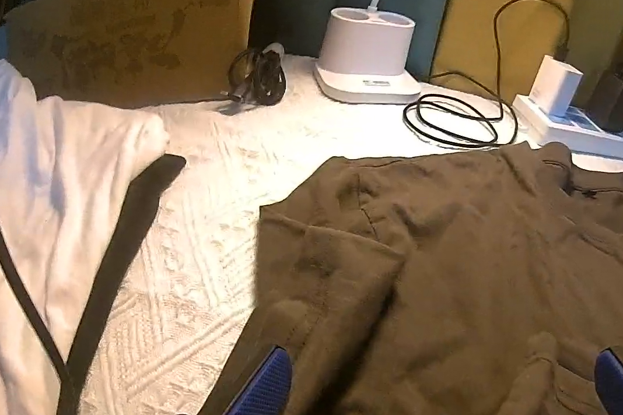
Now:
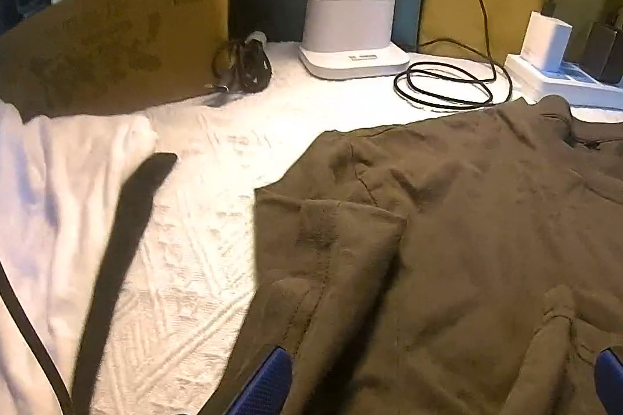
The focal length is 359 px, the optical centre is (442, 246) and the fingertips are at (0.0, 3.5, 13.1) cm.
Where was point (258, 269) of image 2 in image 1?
[257, 287]
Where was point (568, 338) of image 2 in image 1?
[548, 380]
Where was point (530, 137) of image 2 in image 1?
[530, 182]
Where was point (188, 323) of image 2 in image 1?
[185, 331]
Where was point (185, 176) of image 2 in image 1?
[192, 183]
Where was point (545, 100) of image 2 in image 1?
[548, 146]
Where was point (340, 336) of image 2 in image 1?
[332, 362]
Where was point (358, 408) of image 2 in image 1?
out of view
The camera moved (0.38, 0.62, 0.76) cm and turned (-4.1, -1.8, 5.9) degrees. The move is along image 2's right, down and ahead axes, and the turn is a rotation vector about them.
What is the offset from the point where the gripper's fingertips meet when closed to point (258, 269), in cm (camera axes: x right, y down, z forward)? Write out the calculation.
Same point in image 1: (257, 287)
Lens distortion: large, but it has little effect on this depth
Without the rotation = (257, 287) rotated by (4.1, 1.8, -5.9) degrees = (276, 279)
Shift in x = 276 - 258 = 18 px
Pixels from centre = 276 - 442 = -166 px
Depth = (focal length * move right - pixels from centre * move ahead) / shift = (359 * 0.38 - (-166) * 0.76) / 18 = (136.42 - (-126.16)) / 18 = 262.58 / 18 = 14.6 cm
Right of the camera ≈ -8.3 cm
Down from the camera ≈ 1.0 cm
Offset = (right, down, depth) - fingertips = (-8.3, 1.0, 14.6) - (0.0, 3.5, 13.1) = (-8.3, -2.5, 1.5) cm
Would closing now pinch that exact spot? no
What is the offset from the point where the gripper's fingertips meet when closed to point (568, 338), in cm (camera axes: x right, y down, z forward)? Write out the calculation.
Same point in image 1: (548, 380)
Lens distortion: too large to triangulate
Estimated depth ≈ 13.8 cm
Right of the camera ≈ 5.2 cm
Down from the camera ≈ 3.8 cm
Offset = (right, down, depth) - fingertips = (5.2, 3.8, 13.8) - (0.0, 3.5, 13.1) = (5.2, 0.3, 0.7) cm
Would closing now pinch that exact spot? no
